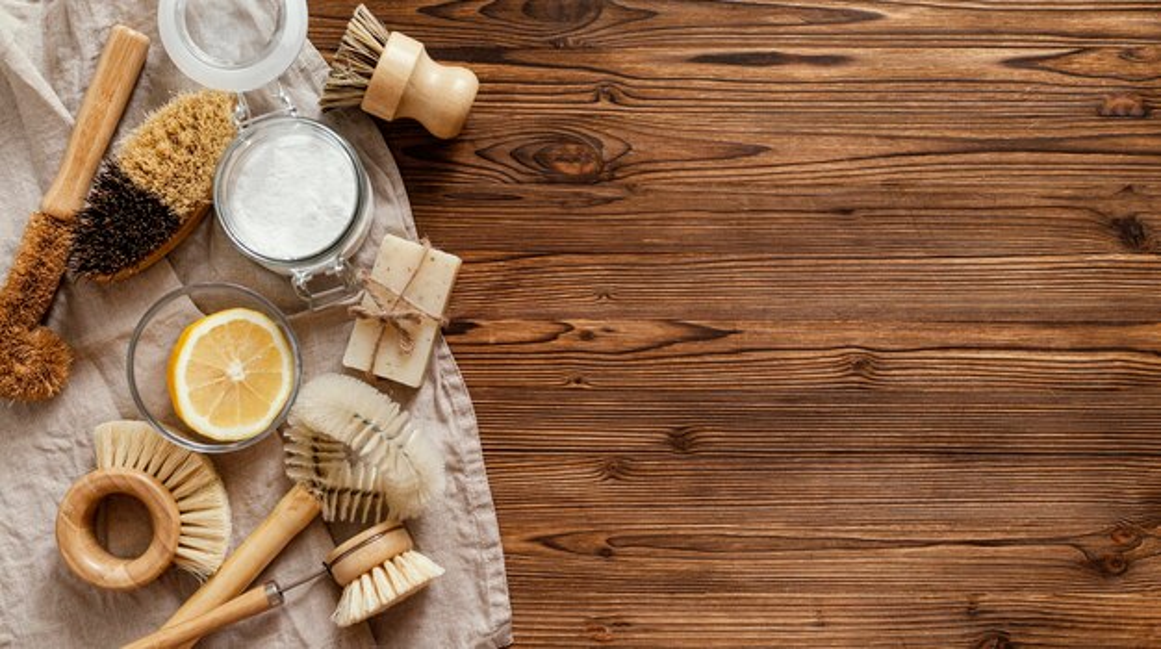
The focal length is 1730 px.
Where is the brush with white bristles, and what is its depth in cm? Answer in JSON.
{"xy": [162, 496], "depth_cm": 91.8}
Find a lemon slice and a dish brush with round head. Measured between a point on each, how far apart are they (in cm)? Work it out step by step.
Lemon slice: at (230, 375), depth: about 91.5 cm
Dish brush with round head: at (332, 479), depth: about 92.5 cm
Offset across the image: about 7.7 cm
Depth offset = 92.5 - 91.5 = 1.0 cm
Distance = sqrt(offset across the image^2 + depth offset^2) = sqrt(7.7^2 + 1.0^2) = 7.8 cm
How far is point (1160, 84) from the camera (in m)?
0.977
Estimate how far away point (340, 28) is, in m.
0.959
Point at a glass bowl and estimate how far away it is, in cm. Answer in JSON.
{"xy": [164, 342], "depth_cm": 93.7}
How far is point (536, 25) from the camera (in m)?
0.964
